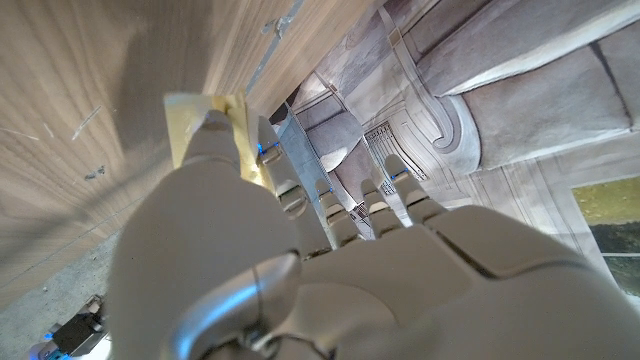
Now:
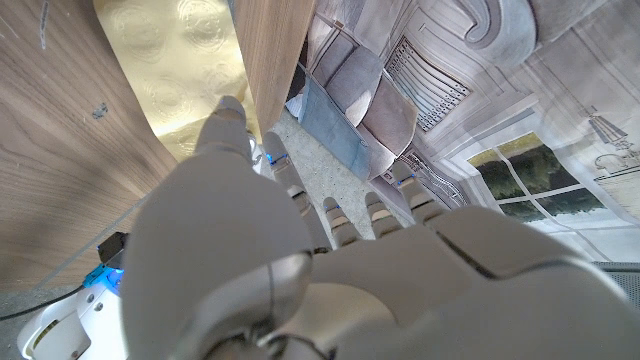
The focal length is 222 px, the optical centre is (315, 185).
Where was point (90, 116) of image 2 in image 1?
[82, 179]
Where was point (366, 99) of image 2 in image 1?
[342, 153]
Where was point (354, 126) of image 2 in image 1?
[326, 171]
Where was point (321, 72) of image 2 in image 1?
[306, 118]
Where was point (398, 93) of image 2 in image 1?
[371, 158]
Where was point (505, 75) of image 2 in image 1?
[454, 178]
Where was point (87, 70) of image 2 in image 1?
[104, 145]
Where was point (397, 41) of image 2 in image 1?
[381, 122]
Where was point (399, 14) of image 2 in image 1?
[388, 105]
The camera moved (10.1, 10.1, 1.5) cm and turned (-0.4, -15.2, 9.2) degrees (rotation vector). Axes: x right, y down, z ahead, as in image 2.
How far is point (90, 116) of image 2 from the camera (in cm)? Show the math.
In image 1: (82, 179)
Lens distortion: small
Corrected for the turn = (82, 179) rotated by (0.4, 15.2, -9.2) degrees = (182, 205)
Disparity in x = 182 - 90 = 92 px
Pixels from centre = 182 - 315 = -133 px
Depth = (focal length × move right - pixels from centre × move ahead) / disparity = (222 × 10.1 - (-133) × 1.5) / 92 = (2242.2 - (-199.5)) / 92 = 2441.7 / 92 = 26.5 cm
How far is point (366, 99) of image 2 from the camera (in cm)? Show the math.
In image 1: (342, 153)
Lens distortion: small, but non-square pixels can throw off triangulation
Depth ≈ 62.6 cm
